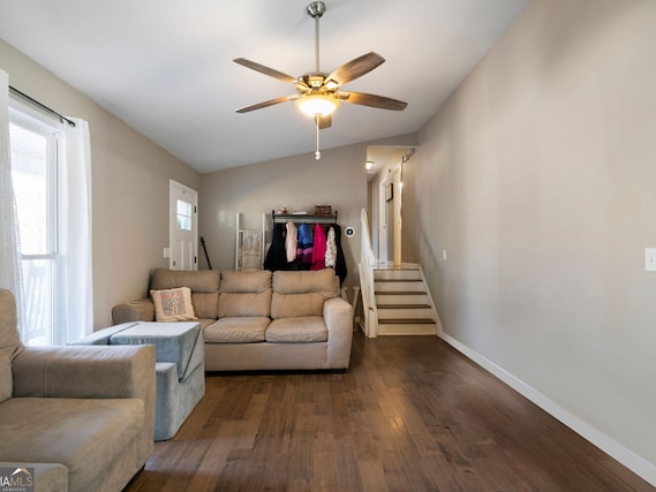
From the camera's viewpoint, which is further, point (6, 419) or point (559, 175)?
point (559, 175)

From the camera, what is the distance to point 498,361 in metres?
2.99

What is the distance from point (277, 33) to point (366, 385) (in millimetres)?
2905

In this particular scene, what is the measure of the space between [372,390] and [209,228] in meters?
3.88

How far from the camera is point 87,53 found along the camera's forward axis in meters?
2.13

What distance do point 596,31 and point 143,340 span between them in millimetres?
3417

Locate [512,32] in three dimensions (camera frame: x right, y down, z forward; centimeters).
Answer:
(160, -184, 277)

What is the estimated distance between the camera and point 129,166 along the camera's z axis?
3.28 meters

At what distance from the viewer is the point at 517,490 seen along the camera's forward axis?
1.56m

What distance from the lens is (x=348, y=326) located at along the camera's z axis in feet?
10.2

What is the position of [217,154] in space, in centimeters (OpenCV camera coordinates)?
(-159, -131, 464)

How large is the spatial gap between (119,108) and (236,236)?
2.71 m

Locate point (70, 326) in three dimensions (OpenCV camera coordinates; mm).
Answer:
(-1922, 604, 2418)

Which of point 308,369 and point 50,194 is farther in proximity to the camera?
point 308,369

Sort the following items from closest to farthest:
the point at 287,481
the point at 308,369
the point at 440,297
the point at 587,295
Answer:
the point at 287,481 → the point at 587,295 → the point at 308,369 → the point at 440,297

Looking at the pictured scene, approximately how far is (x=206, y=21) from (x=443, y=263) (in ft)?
12.1

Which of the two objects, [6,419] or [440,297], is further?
[440,297]

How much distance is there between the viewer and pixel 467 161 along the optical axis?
3.64 metres

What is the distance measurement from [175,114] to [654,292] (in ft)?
12.6

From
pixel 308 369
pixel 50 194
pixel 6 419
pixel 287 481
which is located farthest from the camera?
pixel 308 369

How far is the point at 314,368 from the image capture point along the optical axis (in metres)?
3.08

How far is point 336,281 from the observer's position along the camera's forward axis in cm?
396

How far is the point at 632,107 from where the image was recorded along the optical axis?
172 centimetres
